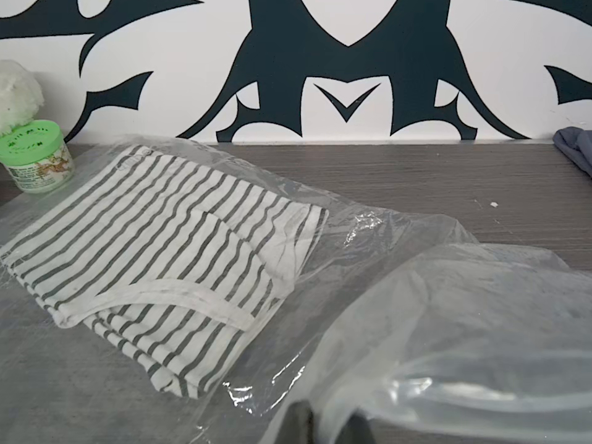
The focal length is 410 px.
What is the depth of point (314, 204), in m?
0.466
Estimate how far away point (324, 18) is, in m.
0.479
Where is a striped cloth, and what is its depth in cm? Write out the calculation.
Pixel: (167, 258)
Edge pixels: (102, 336), (211, 168)
Apparent size = sqrt((211 - 102)^2 + (336 - 168)^2) = 200 px
Actual size: about 20.6 cm
Depth = focal length * actual size / apparent size = 410 * 20.6 / 200 = 42.2 cm
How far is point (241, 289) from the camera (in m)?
0.374
